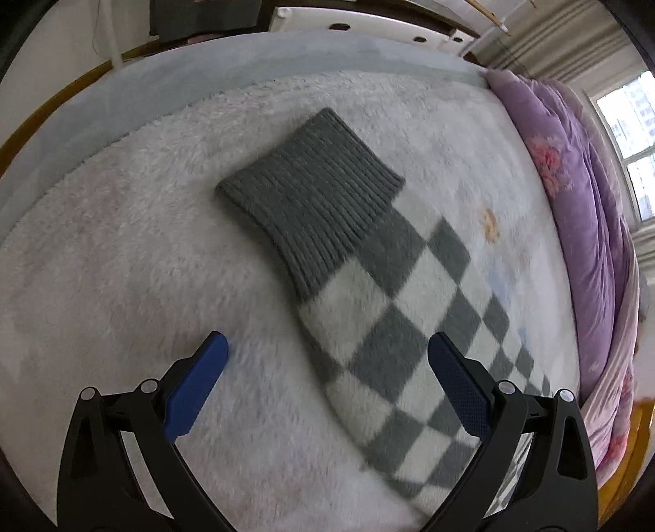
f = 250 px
From the camera's viewpoint, the farther of point (313, 181) and point (356, 122) is point (356, 122).
The estimated distance from point (242, 400) to point (356, 122) is 208 mm.
Along the camera's viewing axis, point (242, 400) is 121 mm out.
